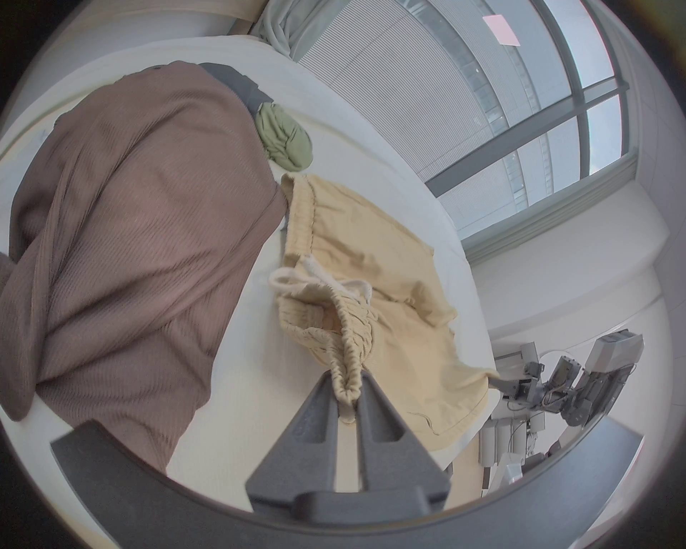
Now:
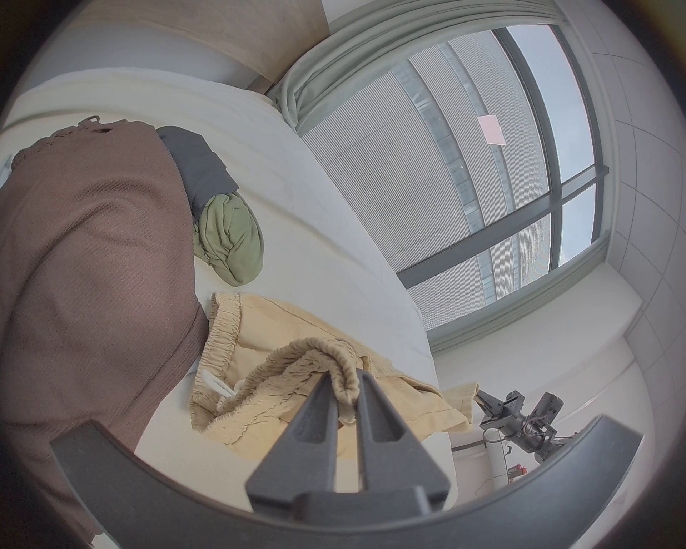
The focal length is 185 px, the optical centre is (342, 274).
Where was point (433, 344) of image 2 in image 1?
[467, 254]
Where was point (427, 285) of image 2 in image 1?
[456, 192]
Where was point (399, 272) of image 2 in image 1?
[426, 182]
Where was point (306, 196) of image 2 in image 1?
[324, 109]
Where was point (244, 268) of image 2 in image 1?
[301, 154]
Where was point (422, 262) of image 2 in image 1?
[448, 170]
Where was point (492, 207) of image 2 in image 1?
[516, 112]
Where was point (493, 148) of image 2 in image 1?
[508, 50]
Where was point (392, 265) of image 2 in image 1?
[419, 175]
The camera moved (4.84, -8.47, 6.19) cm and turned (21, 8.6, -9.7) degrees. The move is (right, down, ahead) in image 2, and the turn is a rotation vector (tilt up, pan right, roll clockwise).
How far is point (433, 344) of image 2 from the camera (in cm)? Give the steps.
In image 1: (467, 254)
Lens distortion: too large to triangulate
Depth by eye ≈ 177.0 cm
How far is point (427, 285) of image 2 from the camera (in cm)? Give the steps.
In image 1: (456, 192)
Lens distortion: too large to triangulate
Depth by eye ≈ 151.2 cm
